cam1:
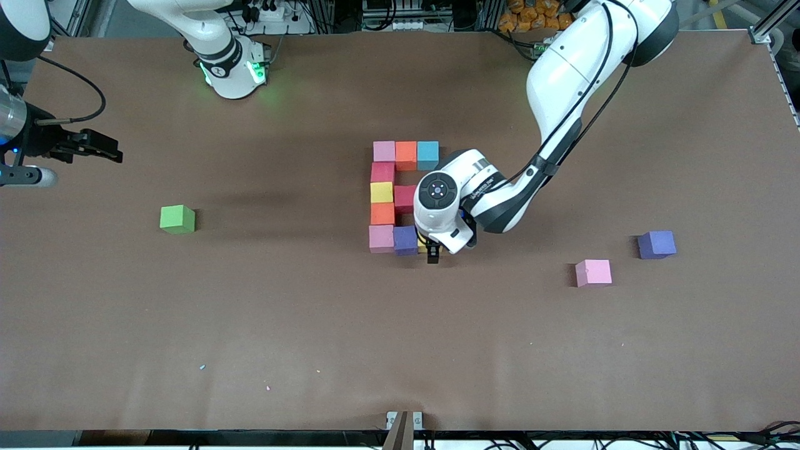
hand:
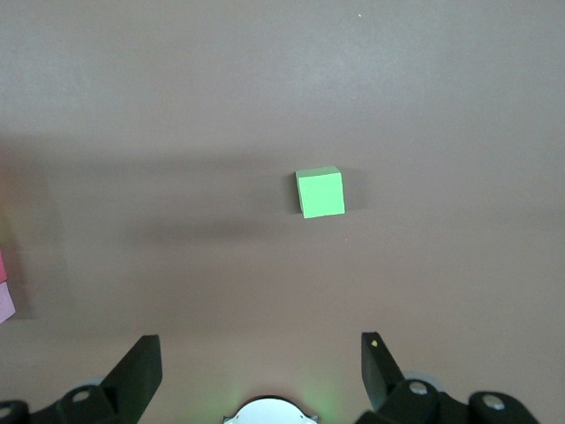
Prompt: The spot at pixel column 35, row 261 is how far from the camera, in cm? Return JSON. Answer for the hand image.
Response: {"result_cm": 57.4}

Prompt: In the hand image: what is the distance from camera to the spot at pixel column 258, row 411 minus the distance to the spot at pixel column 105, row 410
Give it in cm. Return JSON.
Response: {"result_cm": 54.0}

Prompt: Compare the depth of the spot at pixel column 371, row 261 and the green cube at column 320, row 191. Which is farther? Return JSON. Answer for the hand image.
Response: {"result": "spot at pixel column 371, row 261"}

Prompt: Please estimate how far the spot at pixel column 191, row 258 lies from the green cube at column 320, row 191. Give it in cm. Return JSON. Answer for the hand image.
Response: {"result_cm": 25.0}

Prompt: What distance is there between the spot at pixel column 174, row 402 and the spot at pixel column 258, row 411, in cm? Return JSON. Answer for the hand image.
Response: {"result_cm": 17.0}

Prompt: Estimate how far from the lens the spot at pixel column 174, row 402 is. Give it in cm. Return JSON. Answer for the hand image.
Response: {"result_cm": 66.5}

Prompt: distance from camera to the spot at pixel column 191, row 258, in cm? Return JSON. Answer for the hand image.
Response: {"result_cm": 57.1}

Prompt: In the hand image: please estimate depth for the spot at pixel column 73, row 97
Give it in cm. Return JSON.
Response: {"result_cm": 49.5}

